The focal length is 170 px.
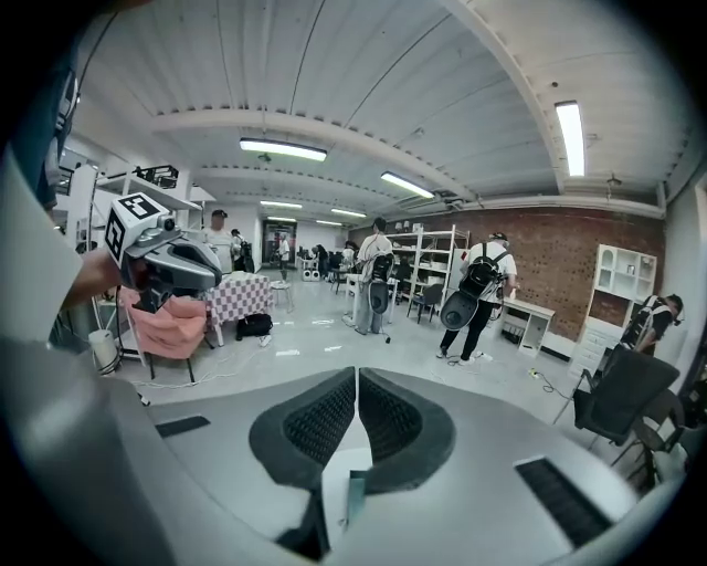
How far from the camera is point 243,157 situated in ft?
9.383

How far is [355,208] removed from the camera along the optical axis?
21.582ft

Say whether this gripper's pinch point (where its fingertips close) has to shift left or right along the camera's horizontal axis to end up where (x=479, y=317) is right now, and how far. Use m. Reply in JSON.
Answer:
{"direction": "right", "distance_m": 1.600}

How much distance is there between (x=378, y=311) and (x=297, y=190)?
17.024 ft

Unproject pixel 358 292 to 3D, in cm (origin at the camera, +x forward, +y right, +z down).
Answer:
(304.6, 8.6, 8.6)

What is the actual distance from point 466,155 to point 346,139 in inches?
82.70

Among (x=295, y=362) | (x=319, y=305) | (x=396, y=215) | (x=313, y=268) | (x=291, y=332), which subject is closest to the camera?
(x=295, y=362)

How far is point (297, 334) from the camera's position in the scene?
8.720 feet

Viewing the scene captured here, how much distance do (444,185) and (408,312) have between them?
123.09 inches

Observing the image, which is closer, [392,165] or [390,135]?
[390,135]

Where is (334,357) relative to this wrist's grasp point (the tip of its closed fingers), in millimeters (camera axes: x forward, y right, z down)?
(2057, -258, 894)

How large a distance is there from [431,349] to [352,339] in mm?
1288

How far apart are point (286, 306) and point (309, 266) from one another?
3.611 m

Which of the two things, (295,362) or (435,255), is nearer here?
(295,362)

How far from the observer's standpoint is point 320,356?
2.153 metres

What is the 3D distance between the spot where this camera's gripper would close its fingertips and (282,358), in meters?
2.253

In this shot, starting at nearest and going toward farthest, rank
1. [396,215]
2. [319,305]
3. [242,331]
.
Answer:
[242,331] → [319,305] → [396,215]

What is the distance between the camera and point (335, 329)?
2.968 meters

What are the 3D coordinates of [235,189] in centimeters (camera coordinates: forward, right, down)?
(485.9, -430.4, -358.8)

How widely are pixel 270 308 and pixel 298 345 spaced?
87.4 centimetres

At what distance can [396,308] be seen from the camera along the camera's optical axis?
445.5 centimetres

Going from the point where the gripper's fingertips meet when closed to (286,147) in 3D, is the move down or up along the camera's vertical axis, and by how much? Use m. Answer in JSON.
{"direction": "up", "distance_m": 2.205}

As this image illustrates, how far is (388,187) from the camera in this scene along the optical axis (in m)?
4.349

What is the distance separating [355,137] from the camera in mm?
2174

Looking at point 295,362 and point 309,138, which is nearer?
point 295,362

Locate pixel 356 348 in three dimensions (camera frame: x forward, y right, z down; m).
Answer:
(2.426, 0.037, 0.915)

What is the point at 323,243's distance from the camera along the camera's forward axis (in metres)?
7.404
